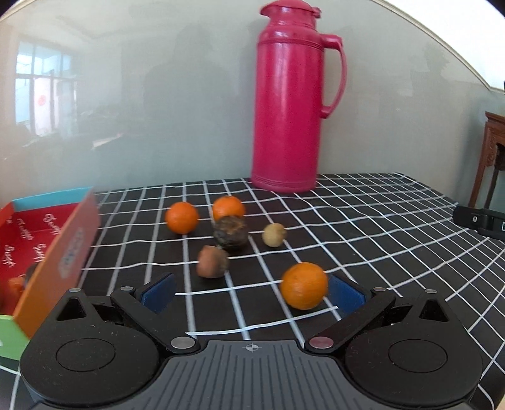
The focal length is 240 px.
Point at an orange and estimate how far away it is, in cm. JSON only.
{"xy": [304, 285], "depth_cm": 16.9}
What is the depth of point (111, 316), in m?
0.079
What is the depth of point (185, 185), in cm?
43.7
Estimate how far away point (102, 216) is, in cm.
31.4
